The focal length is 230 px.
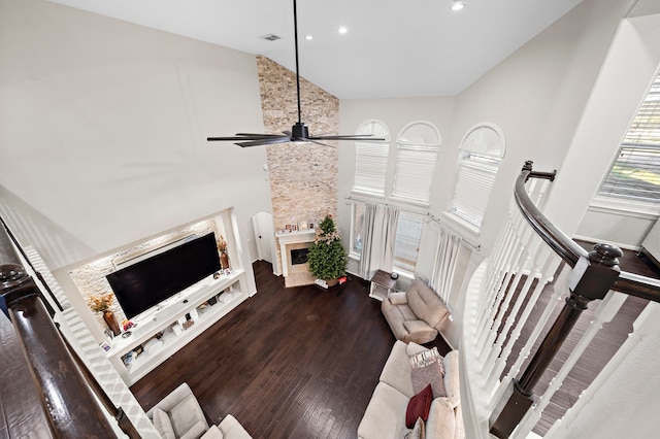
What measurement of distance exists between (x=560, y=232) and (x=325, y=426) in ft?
12.8

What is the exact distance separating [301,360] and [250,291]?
2122 mm

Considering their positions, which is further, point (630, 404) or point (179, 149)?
point (179, 149)

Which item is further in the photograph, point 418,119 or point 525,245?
point 418,119

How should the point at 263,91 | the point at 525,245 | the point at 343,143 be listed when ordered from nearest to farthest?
the point at 525,245, the point at 263,91, the point at 343,143

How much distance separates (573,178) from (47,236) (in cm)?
551

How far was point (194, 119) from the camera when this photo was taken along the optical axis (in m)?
3.65

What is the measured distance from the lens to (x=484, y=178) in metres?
3.71

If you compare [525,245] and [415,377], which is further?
[415,377]

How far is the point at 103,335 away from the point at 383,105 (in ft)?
20.6

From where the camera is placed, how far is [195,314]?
464 cm

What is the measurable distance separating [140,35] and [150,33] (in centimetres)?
12

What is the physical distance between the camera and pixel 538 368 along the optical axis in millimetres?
964

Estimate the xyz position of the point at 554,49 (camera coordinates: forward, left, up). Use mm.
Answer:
(2510, -2408, 1821)

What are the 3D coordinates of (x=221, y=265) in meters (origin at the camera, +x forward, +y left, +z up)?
(5.11, 2.38, -1.00)

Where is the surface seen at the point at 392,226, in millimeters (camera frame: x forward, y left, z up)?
(5465, -1458, -157)

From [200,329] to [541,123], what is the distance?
6.34 meters

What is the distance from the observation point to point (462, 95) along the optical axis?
3.98 m

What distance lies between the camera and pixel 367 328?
4.88m

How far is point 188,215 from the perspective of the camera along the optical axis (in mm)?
3924

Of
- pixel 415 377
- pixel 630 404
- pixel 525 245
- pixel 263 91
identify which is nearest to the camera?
pixel 630 404

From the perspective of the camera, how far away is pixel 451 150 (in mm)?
4273

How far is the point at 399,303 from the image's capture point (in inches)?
199
